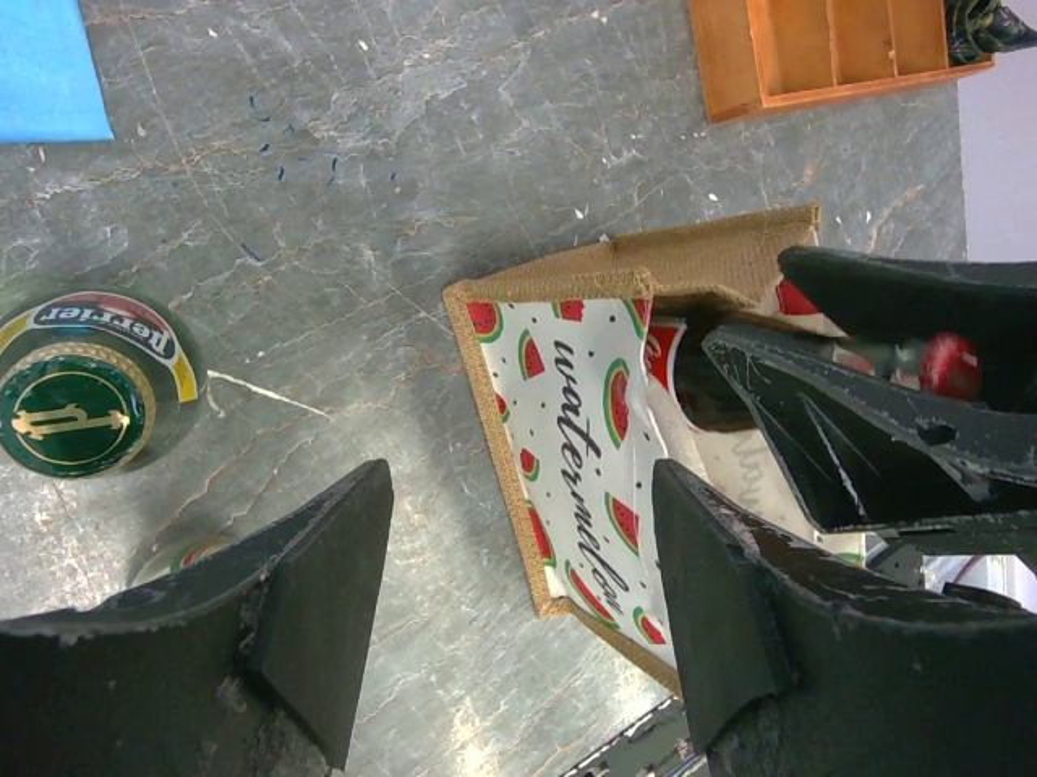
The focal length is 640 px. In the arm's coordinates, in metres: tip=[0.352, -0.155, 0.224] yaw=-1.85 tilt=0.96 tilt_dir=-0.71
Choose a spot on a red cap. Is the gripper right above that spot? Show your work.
Red cap: at (951, 373)
Where the gripper would land: (314, 410)
Offset right in the picture ≈ 0.139 m
Offset up in the picture ≈ 0.021 m
Picture right, in the arm's axes = (cos(yaw), sin(yaw)) = (cos(-1.85), sin(-1.85)) = (-0.276, -0.961)
Picture up, in the arm's axes = (-sin(yaw), cos(yaw)) = (0.961, -0.276)
Move = offset right × picture right + offset up × picture up = 0.139 × (-0.276, -0.961) + 0.021 × (0.961, -0.276) = (-0.018, -0.139) m
Target = tip + move = (0.352, -0.155) + (-0.018, -0.139) = (0.334, -0.294) m
Length of the move = √((-0.018)² + (-0.139)²) = 0.140 m
Lined up (within 0.02 m)? 0.140 ≥ 0.02, so no
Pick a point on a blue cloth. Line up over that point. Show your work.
Blue cloth: at (52, 104)
Where the gripper would land: (314, 410)
Offset right in the picture ≈ -0.106 m
Offset up in the picture ≈ 0.132 m
Picture right, in the arm's axes = (cos(yaw), sin(yaw)) = (cos(-1.85), sin(-1.85)) = (-0.276, -0.961)
Picture up, in the arm's axes = (-sin(yaw), cos(yaw)) = (0.961, -0.276)
Move = offset right × picture right + offset up × picture up = -0.106 × (-0.276, -0.961) + 0.132 × (0.961, -0.276) = (0.156, 0.065) m
Target = tip + move = (0.352, -0.155) + (0.156, 0.065) = (0.508, -0.090) m
Length of the move = √(0.156² + 0.065²) = 0.169 m
Lined up already (within 0.02 m)? 0.169 ≥ 0.02, so no
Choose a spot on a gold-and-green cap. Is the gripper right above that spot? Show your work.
Gold-and-green cap: at (76, 400)
Where the gripper would land: (314, 410)
Offset right in the picture ≈ -0.088 m
Offset up in the picture ≈ 0.019 m
Picture right, in the arm's axes = (cos(yaw), sin(yaw)) = (cos(-1.85), sin(-1.85)) = (-0.276, -0.961)
Picture up, in the arm's axes = (-sin(yaw), cos(yaw)) = (0.961, -0.276)
Move = offset right × picture right + offset up × picture up = -0.088 × (-0.276, -0.961) + 0.019 × (0.961, -0.276) = (0.043, 0.079) m
Target = tip + move = (0.352, -0.155) + (0.043, 0.079) = (0.395, -0.076) m
Length of the move = √(0.043² + 0.079²) = 0.090 m
Lined up (within 0.02 m)? 0.090 ≥ 0.02, so no
